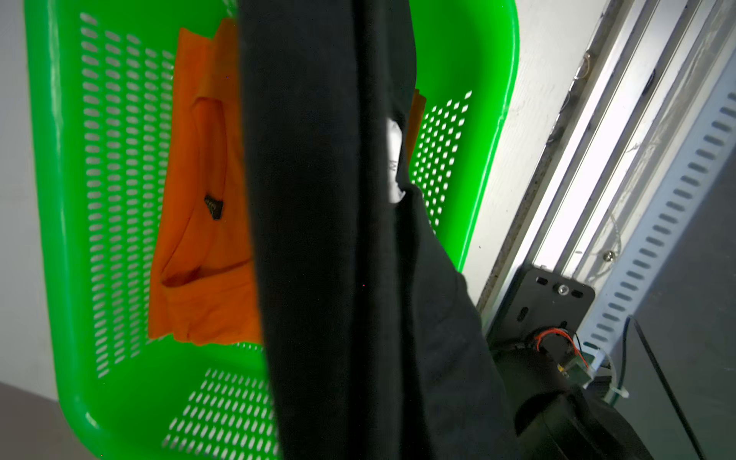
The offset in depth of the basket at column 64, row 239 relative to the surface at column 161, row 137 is -0.044 metres.
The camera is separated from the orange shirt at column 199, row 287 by 0.229 metres.
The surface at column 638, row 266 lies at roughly 0.242 metres from the camera.
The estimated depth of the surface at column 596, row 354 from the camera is 0.239 metres.
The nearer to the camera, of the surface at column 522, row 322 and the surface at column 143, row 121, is the surface at column 143, row 121.
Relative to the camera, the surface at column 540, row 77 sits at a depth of 0.216 metres.
